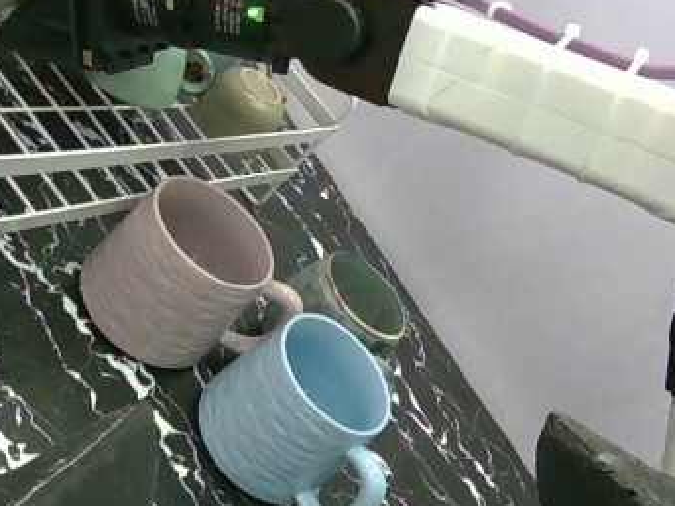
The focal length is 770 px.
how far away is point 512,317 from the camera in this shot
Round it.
~79 centimeters
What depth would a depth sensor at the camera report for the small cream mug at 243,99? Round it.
~63 centimeters
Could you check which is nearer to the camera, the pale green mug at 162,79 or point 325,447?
Point 325,447
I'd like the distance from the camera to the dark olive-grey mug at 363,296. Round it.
~58 centimeters
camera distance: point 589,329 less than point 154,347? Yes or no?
No
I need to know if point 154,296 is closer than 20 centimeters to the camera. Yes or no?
No
